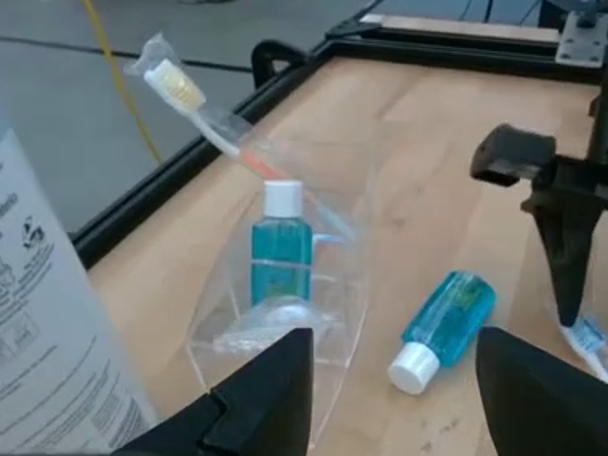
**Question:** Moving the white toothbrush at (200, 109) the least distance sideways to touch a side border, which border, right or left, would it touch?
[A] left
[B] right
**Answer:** A

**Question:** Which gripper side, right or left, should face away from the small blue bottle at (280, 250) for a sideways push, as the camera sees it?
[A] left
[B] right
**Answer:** B

